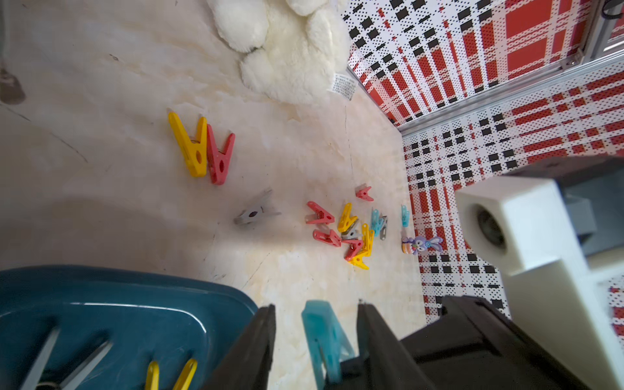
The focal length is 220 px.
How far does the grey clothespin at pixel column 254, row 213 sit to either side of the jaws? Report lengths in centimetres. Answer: Left by 6.5 centimetres
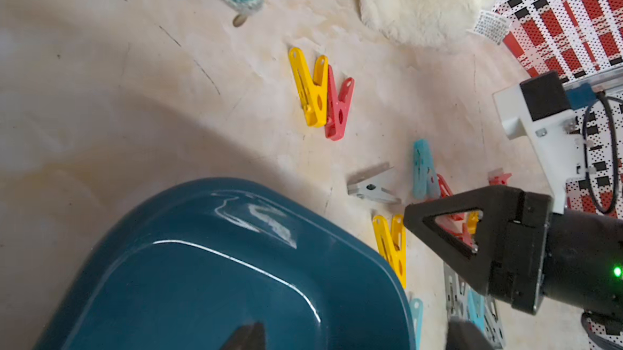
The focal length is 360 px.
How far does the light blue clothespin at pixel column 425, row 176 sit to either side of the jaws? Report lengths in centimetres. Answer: Right by 6.8 centimetres
